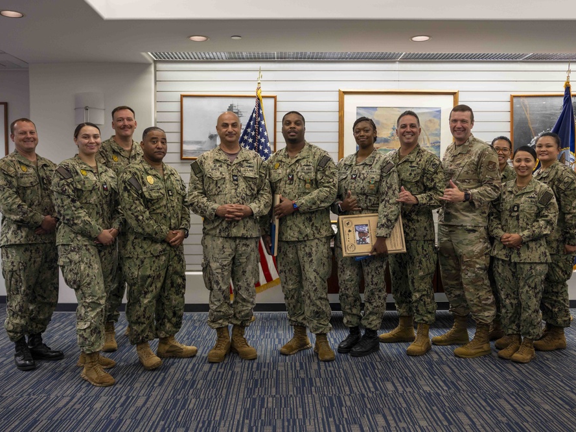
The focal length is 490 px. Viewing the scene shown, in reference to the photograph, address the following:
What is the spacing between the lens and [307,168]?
3.57 meters

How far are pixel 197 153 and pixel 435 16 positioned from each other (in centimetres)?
287

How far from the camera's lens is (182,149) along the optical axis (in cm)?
546

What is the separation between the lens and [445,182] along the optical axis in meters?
3.72

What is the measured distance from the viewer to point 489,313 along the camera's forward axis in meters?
3.67

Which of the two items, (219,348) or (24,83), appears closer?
(219,348)

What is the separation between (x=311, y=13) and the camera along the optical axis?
12.3ft

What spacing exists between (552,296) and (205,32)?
3517 mm

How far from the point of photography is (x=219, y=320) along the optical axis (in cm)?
358

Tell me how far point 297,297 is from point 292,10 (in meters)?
2.18

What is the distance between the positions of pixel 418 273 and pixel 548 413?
4.37ft

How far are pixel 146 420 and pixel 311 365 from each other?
1251 millimetres

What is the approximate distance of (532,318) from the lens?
11.4 ft

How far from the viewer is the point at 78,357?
3.75 metres

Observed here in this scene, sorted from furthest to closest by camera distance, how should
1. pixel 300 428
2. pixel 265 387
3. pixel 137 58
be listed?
pixel 137 58 → pixel 265 387 → pixel 300 428

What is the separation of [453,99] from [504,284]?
262 cm

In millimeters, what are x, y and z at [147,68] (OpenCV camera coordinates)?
(-1489, -1566, 5236)

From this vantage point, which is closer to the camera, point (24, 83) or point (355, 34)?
point (355, 34)

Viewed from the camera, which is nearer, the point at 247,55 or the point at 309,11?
the point at 309,11

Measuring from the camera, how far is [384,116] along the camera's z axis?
5.47m

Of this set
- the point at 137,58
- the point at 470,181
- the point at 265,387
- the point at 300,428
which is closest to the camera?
the point at 300,428

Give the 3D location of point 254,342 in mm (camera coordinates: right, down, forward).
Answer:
(-277, 1064, 4126)

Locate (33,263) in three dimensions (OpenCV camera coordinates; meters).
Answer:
(-1.82, 0.34, 3.54)
